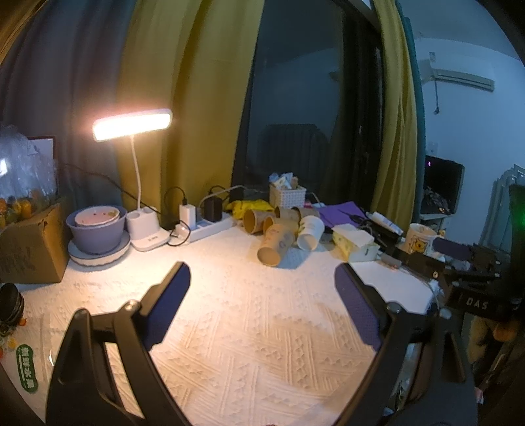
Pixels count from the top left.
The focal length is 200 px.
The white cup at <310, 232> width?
2.5 in
